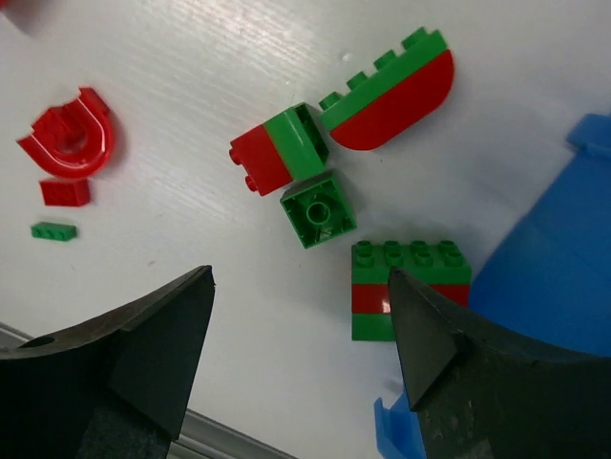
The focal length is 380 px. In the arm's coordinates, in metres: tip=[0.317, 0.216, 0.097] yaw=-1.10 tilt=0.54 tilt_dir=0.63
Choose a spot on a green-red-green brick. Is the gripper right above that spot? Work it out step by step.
Green-red-green brick: pixel (437, 263)
Spot straight below the gripper: (314, 225)
Gap right in the picture ≈ 0.067 m
Gap up in the picture ≈ -0.020 m
Picture right, in the arm's axes = (cos(yaw), sin(yaw)) = (cos(-1.10), sin(-1.10)) = (0.454, -0.891)
Picture up, in the arm's axes = (-sin(yaw), cos(yaw)) = (0.891, 0.454)
Move = gap right × picture right + gap up × picture up = 0.067 × (0.454, -0.891) + (-0.020) × (0.891, 0.454) = (0.013, -0.069) m
New position = tip + move = (0.317, 0.216) + (0.013, -0.069) = (0.330, 0.147) m
Length of the move = √(0.013² + (-0.069)²) = 0.070 m
Lined up (within 0.02 m)? 0.070 ≥ 0.02, so no
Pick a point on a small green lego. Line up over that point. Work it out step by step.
Small green lego: pixel (53, 231)
Spot straight below the gripper: (314, 225)
Gap right in the picture ≈ -0.171 m
Gap up in the picture ≈ -0.014 m
Picture right, in the arm's axes = (cos(yaw), sin(yaw)) = (cos(-1.10), sin(-1.10)) = (0.454, -0.891)
Picture up, in the arm's axes = (-sin(yaw), cos(yaw)) = (0.891, 0.454)
Move = gap right × picture right + gap up × picture up = -0.171 × (0.454, -0.891) + (-0.014) × (0.891, 0.454) = (-0.090, 0.146) m
New position = tip + move = (0.317, 0.216) + (-0.090, 0.146) = (0.227, 0.362) m
Length of the move = √((-0.090)² + 0.146²) = 0.172 m
Lined up already (within 0.02 m)? 0.172 ≥ 0.02, so no
